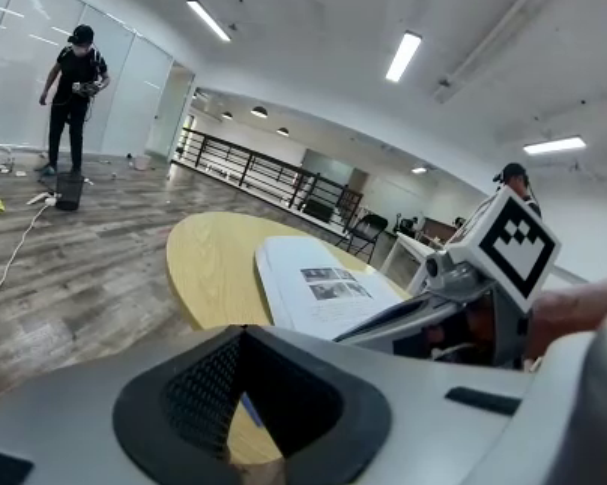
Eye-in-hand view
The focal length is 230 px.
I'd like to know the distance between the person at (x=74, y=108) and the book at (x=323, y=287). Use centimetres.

309.5 cm

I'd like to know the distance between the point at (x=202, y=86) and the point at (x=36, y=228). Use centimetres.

521.4 cm

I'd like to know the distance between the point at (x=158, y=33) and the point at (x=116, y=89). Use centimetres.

138.2 cm

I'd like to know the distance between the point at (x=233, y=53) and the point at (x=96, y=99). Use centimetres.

332.9 cm

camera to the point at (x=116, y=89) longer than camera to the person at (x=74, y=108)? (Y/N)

Y

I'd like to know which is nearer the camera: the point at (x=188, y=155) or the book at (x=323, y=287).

The book at (x=323, y=287)

